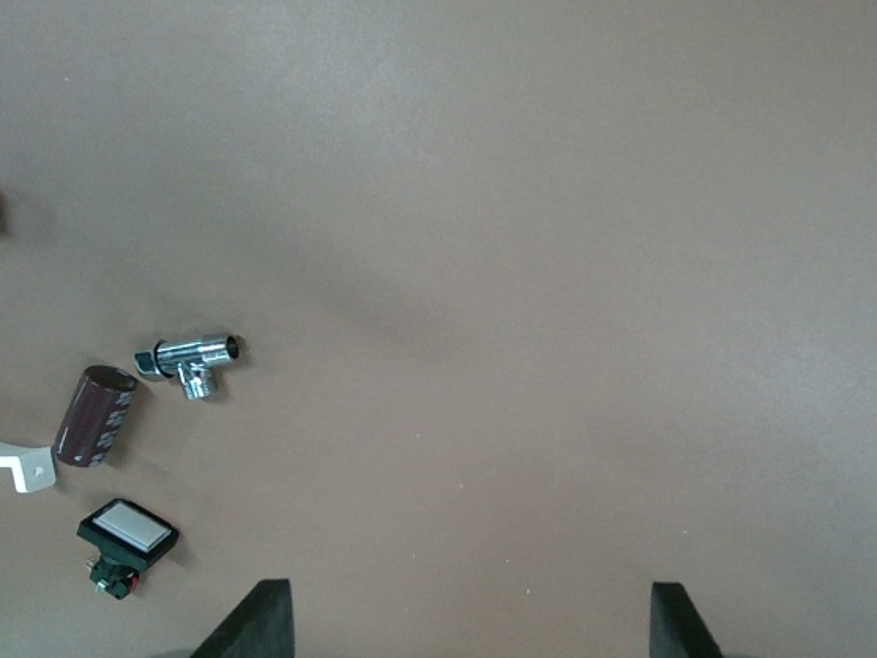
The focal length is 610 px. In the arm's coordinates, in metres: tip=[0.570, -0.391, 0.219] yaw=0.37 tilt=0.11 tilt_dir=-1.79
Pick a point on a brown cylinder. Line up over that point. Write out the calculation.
Brown cylinder: at (103, 395)
Where the gripper would land: (513, 422)
Gap right in the picture ≈ -0.252 m
Gap up in the picture ≈ 0.024 m
Picture right, in the arm's axes = (cos(yaw), sin(yaw)) = (cos(0.37), sin(0.37)) = (0.932, 0.362)
Picture up, in the arm's axes = (-sin(yaw), cos(yaw)) = (-0.362, 0.932)
Move = gap right × picture right + gap up × picture up = -0.252 × (0.932, 0.362) + 0.024 × (-0.362, 0.932) = (-0.244, -0.069) m
Goal = tip + move = (0.570, -0.391) + (-0.244, -0.069) = (0.326, -0.460) m
Length of the move = √((-0.244)² + (-0.069)²) = 0.254 m
Lined up before the move (within 0.02 m)? 0.254 ≥ 0.02, so no
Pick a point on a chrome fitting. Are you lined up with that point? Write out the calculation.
Chrome fitting: at (191, 362)
Where the gripper would land: (513, 422)
Gap right in the picture ≈ -0.197 m
Gap up in the picture ≈ 0.043 m
Picture right, in the arm's axes = (cos(yaw), sin(yaw)) = (cos(0.37), sin(0.37)) = (0.932, 0.362)
Picture up, in the arm's axes = (-sin(yaw), cos(yaw)) = (-0.362, 0.932)
Move = gap right × picture right + gap up × picture up = -0.197 × (0.932, 0.362) + 0.043 × (-0.362, 0.932) = (-0.199, -0.031) m
Goal = tip + move = (0.570, -0.391) + (-0.199, -0.031) = (0.371, -0.422) m
Length of the move = √((-0.199)² + (-0.031)²) = 0.201 m
Lined up (within 0.02 m)? 0.201 ≥ 0.02, so no
